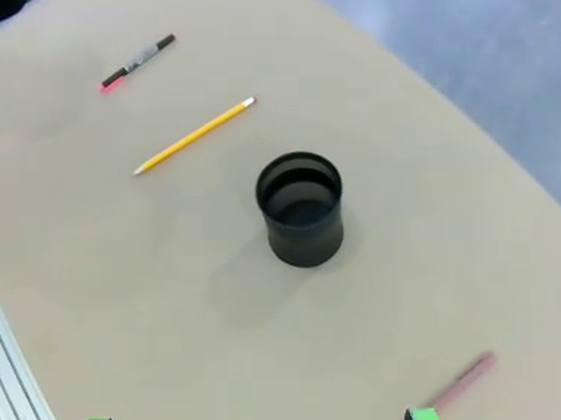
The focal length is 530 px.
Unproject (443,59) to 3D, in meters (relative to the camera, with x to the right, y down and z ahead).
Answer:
(0.613, -0.579, 1.905)

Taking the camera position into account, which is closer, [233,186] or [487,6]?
[233,186]

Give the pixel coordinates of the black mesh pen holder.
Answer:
[299, 210]

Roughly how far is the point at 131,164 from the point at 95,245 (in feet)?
0.376

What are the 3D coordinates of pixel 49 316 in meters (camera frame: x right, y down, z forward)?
(-0.272, 0.121, 0.577)

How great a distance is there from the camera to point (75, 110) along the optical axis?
0.719 metres

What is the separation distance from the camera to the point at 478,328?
51.2cm

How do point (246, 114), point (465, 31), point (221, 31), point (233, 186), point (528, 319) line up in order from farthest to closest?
point (465, 31) > point (221, 31) > point (246, 114) > point (233, 186) > point (528, 319)

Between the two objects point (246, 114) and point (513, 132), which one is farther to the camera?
point (513, 132)

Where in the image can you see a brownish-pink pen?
(441, 397)

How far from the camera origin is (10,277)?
608mm

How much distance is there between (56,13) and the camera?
2.753 ft

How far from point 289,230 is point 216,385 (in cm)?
17.8

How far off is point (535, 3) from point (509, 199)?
189.5cm

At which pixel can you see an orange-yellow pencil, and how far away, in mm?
[195, 135], 662 mm

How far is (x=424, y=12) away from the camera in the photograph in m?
2.038

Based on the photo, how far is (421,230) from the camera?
1.870ft

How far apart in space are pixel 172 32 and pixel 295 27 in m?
0.184

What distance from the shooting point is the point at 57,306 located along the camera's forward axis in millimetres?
581

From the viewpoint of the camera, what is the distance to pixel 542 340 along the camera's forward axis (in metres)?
0.496
